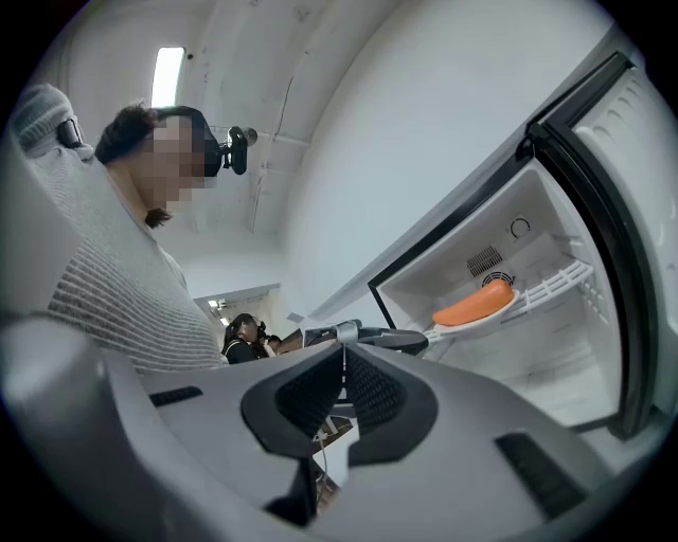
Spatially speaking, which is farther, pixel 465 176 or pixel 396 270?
pixel 465 176

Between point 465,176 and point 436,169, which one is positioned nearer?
point 465,176

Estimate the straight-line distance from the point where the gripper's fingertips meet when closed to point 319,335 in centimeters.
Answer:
14.3

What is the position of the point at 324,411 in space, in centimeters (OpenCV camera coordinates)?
(-1.2, 9.2, 8.1)

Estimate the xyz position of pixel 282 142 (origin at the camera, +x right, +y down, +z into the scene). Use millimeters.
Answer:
(-625, -1286, 1355)

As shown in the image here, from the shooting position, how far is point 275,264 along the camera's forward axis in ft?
7.534

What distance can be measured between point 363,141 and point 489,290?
4.148 feet

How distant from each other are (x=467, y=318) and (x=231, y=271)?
2359 mm

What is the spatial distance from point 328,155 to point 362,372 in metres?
1.651

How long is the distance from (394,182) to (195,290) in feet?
7.599

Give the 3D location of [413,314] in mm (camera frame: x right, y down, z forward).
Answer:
(181, 124, 382)

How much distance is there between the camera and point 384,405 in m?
0.065

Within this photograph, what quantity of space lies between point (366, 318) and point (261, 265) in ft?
5.392

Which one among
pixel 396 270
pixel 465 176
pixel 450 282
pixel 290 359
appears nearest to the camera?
pixel 290 359

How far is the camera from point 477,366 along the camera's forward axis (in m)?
0.354

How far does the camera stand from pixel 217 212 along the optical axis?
1.848 meters

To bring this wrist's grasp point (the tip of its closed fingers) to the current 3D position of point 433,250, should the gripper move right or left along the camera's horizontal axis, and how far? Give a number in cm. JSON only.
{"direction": "right", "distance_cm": 16.3}

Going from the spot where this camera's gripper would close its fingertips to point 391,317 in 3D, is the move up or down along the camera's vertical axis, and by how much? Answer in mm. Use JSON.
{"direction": "down", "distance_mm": 63}

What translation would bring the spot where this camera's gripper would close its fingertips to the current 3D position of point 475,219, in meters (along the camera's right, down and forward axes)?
(0.201, -0.122, 0.085)

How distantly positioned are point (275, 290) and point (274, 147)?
6.373 feet

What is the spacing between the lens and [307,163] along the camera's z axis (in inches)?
61.87

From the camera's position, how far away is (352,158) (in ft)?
3.681

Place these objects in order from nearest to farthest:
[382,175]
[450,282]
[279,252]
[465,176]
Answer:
[450,282], [465,176], [382,175], [279,252]

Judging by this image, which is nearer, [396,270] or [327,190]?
[396,270]

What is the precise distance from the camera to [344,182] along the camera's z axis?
48.30 inches

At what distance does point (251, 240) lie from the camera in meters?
2.250

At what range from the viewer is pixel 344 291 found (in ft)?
5.083
